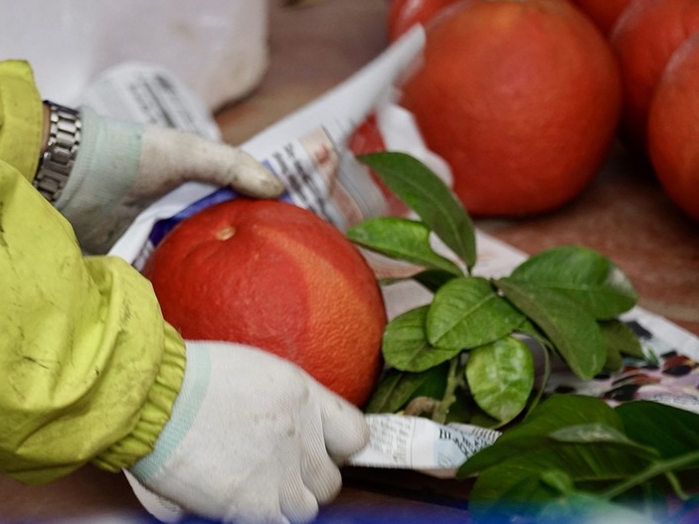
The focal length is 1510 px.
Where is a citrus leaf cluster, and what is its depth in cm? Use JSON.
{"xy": [485, 309], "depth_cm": 95.1}
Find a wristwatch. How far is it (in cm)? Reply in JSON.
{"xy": [58, 151], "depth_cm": 101.8}
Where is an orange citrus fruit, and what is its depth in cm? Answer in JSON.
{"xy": [275, 290], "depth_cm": 92.4}
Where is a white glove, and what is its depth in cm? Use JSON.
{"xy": [144, 174], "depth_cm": 103.5}
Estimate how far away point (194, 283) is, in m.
0.930
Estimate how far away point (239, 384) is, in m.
0.843
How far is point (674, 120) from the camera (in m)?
1.154
